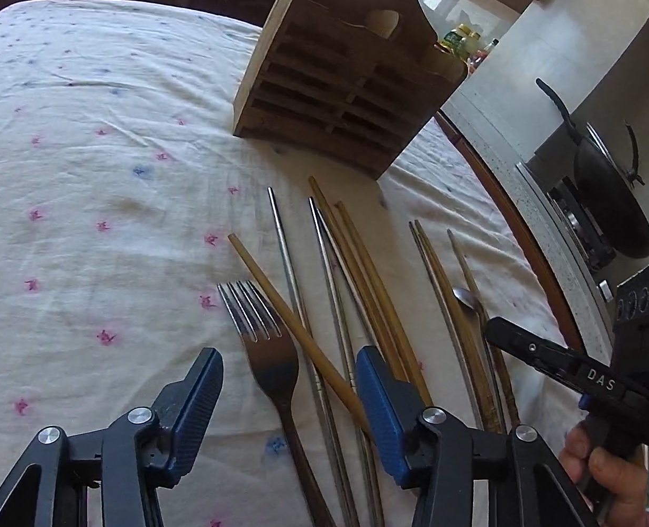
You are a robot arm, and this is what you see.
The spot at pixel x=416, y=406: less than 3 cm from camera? no
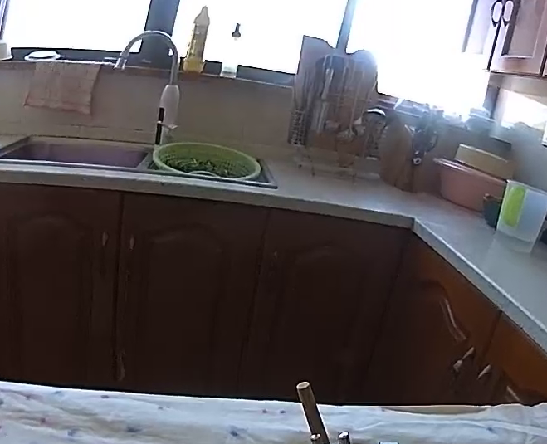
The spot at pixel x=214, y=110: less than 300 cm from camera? yes
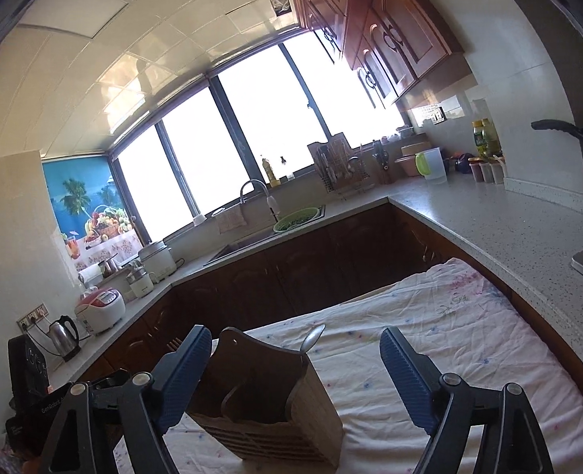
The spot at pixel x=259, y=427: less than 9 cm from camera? no
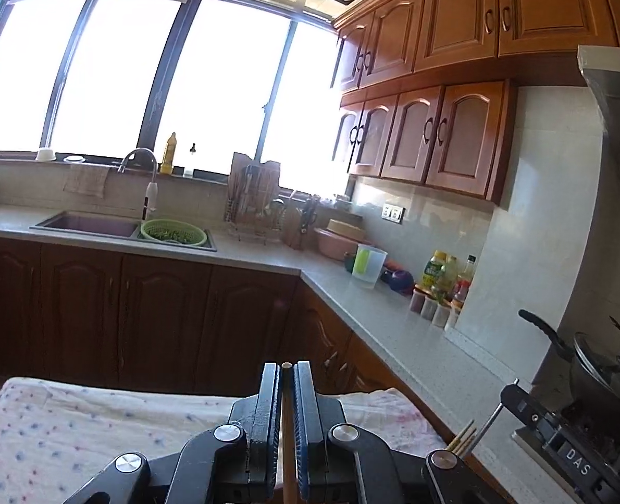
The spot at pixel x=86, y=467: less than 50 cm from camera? yes
